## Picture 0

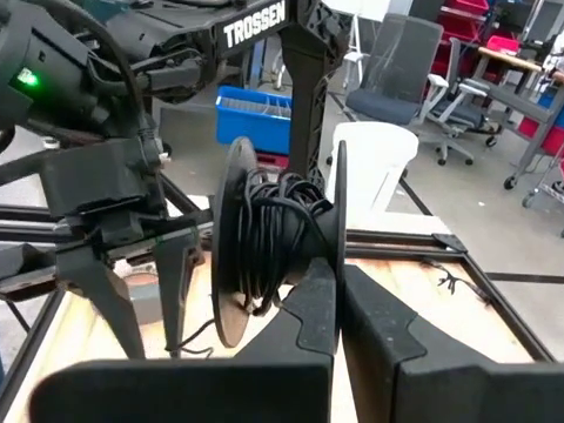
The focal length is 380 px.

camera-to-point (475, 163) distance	3.66 m
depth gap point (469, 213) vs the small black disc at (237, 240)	2.64 m
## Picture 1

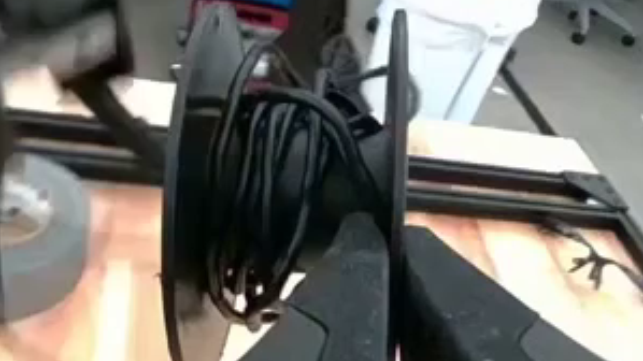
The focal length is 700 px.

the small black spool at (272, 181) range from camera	0.12 m
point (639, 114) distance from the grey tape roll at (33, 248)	2.97 m
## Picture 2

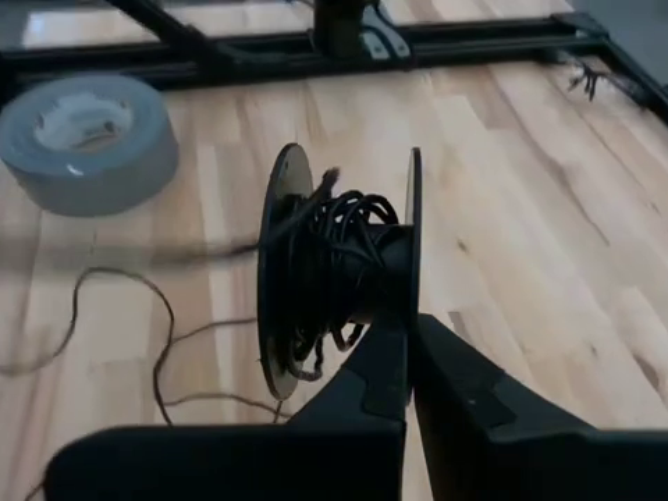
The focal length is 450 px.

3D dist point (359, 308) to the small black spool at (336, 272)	0.01 m
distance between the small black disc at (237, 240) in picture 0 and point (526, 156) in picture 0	3.82 m
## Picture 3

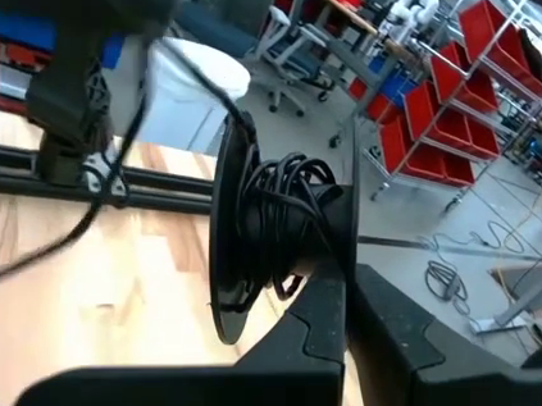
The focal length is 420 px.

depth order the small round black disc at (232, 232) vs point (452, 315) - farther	Point (452, 315)
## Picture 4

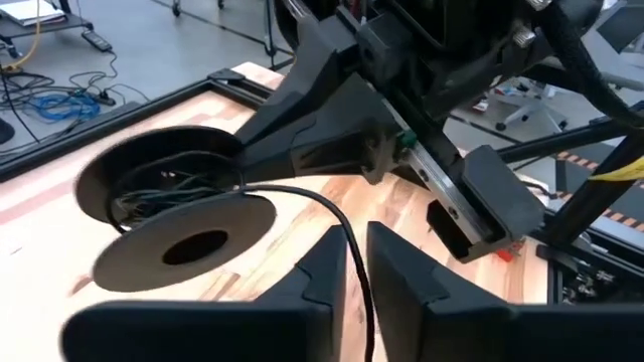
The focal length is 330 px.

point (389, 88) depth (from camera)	0.14 m
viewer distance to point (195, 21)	3.04 m
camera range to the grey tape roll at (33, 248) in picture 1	0.49 m
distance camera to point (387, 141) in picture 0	1.88 m
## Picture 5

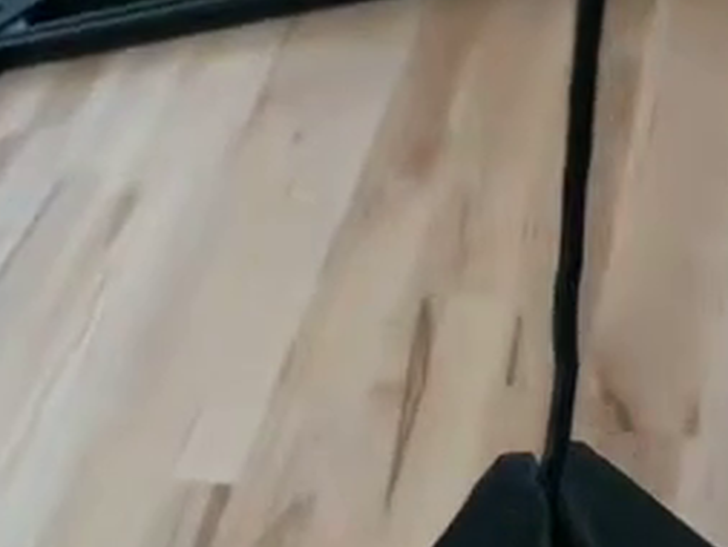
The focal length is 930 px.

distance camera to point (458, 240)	0.41 m
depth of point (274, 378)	0.40 m
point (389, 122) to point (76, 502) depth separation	0.08 m
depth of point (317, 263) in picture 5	0.44 m
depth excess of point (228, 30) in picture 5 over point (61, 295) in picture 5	0.12 m
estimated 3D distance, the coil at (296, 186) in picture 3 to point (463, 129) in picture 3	3.49 m
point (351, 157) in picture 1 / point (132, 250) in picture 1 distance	0.50 m
